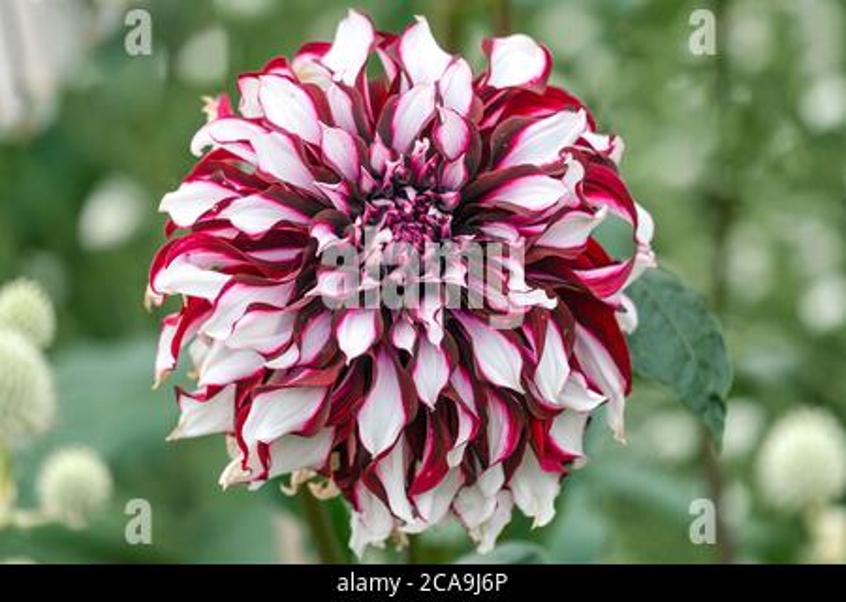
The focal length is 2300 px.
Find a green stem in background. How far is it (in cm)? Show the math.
Pixel: (322, 529)
Edge pixels: (305, 488), (337, 563)
Size in the image = √((337 − 305)² + (563 − 488)²) = 82 px
Actual size ≈ 2.5 cm
Distance = focal length × actual size / size in the image = 2300 × 2.5 / 82 = 70.1 cm
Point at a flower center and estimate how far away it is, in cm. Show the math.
Pixel: (410, 215)
Edge pixels: (365, 205), (450, 222)
Size in the image = √((450 − 365)² + (222 − 205)²) = 87 px
Actual size ≈ 2.4 cm
Distance = focal length × actual size / size in the image = 2300 × 2.4 / 87 = 63.4 cm
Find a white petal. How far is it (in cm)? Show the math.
Pixel: (602, 377)
Edge pixels: (578, 324), (623, 439)
Size in the image = √((623 − 578)² + (439 − 324)²) = 123 px
Actual size ≈ 3.4 cm
Distance = focal length × actual size / size in the image = 2300 × 3.4 / 123 = 63.6 cm
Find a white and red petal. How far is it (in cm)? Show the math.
Pixel: (382, 407)
Edge pixels: (376, 456), (388, 354)
Size in the image = √((388 − 376)² + (456 − 354)²) = 103 px
Actual size ≈ 2.7 cm
Distance = focal length × actual size / size in the image = 2300 × 2.7 / 103 = 60.3 cm
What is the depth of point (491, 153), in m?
0.638
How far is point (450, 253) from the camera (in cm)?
62.2
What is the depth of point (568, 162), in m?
0.623
